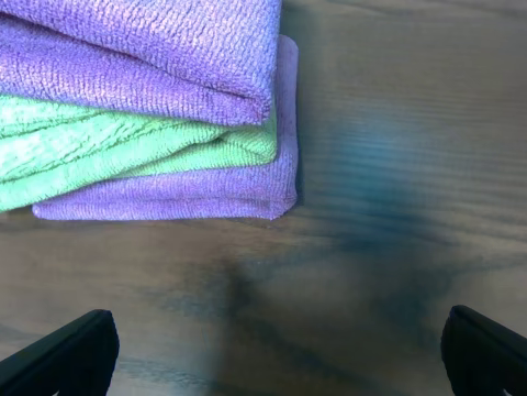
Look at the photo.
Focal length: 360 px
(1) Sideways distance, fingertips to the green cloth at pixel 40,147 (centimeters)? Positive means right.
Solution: -10.0
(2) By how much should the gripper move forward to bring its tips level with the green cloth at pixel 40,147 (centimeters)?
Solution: 7.6
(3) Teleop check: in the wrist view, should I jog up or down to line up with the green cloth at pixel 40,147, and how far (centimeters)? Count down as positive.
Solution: -2.5
